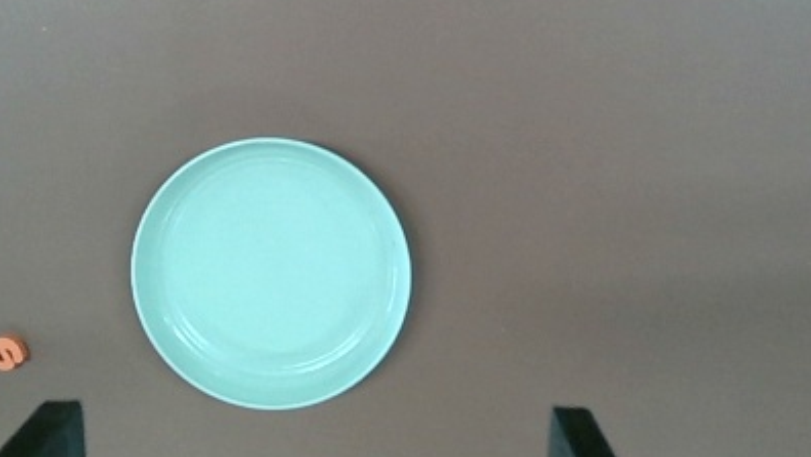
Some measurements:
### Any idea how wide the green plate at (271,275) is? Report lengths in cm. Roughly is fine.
20 cm

